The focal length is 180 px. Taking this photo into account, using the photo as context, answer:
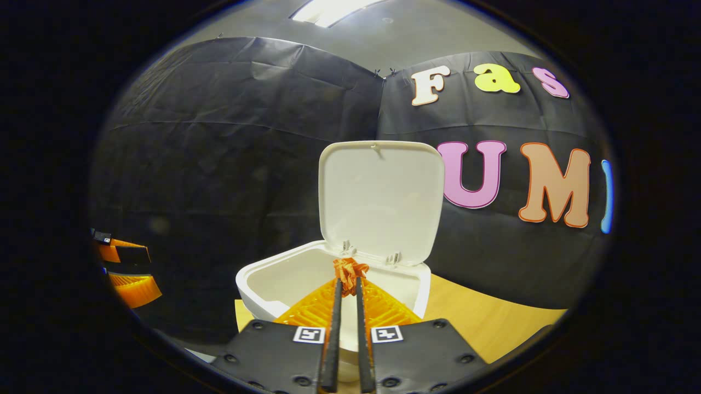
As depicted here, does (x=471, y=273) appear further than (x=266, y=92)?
No

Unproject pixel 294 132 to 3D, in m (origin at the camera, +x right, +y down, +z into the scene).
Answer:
(-0.292, -0.520, 0.888)

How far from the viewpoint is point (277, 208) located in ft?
3.089

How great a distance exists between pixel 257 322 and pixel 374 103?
1.424 m

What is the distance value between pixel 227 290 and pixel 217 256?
261 millimetres

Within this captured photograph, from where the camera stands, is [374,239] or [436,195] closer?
[436,195]

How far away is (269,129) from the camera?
821 mm

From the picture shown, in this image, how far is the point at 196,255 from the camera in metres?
0.717

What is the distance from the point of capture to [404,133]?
0.904 metres

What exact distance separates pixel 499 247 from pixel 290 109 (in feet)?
4.154

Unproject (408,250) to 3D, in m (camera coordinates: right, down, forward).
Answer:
(0.098, 0.064, 0.269)

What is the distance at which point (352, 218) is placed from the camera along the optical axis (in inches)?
12.48

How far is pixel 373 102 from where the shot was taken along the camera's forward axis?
1.067 m

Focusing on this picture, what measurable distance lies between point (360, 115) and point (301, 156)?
52.8 centimetres

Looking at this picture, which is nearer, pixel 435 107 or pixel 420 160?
pixel 420 160

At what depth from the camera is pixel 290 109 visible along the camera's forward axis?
2.755 ft

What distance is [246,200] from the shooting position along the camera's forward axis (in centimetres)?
85.1

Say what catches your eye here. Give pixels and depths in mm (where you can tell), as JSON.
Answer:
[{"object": "small orange crumpled paper", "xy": [351, 269], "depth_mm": 153}, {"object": "white garbage bin", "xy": [274, 281]}, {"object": "lid", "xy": [382, 199], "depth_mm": 280}]
